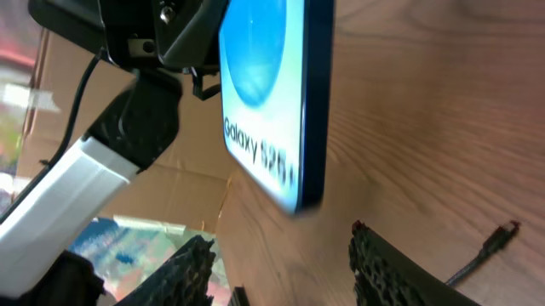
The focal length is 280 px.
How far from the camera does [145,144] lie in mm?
233

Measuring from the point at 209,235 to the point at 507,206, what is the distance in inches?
36.50

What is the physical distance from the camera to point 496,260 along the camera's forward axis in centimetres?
23.3

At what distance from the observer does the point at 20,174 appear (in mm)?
788

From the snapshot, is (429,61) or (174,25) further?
(429,61)

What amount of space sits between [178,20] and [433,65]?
0.329m

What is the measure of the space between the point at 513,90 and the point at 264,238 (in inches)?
20.31

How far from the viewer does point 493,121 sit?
263 millimetres

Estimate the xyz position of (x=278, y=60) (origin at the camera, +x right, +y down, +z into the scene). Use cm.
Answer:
(0.3, -2.7, 8.1)

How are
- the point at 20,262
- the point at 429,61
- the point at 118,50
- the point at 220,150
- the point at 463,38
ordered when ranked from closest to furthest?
the point at 118,50 < the point at 20,262 < the point at 463,38 < the point at 429,61 < the point at 220,150

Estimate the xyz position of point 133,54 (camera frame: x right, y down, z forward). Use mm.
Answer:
(-79, -56, 158)

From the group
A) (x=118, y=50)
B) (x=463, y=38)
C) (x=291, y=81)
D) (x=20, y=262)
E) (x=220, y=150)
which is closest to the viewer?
(x=291, y=81)

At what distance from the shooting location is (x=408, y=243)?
0.311 meters

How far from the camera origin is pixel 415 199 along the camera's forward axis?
1.040 feet

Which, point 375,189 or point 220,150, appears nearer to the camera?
point 375,189

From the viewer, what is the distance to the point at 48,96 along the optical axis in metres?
0.760

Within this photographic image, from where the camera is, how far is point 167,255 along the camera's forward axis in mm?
1000

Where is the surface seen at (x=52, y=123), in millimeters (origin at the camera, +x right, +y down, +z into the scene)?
(-619, -79, 777)

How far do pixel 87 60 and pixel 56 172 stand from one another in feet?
2.251

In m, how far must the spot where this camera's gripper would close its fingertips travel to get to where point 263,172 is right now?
0.028

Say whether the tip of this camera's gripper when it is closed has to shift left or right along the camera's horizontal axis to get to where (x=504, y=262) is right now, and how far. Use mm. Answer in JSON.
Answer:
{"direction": "right", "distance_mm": 196}

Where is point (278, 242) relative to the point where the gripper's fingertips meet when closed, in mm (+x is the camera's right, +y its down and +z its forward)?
(17, 154, 477)

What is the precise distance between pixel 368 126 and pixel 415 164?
109mm

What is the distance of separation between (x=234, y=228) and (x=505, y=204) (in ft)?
2.253

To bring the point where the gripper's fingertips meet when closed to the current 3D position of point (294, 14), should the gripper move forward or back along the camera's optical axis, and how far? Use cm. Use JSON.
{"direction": "back", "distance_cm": 2.5}

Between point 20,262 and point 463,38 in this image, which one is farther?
point 463,38

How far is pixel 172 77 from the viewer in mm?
242
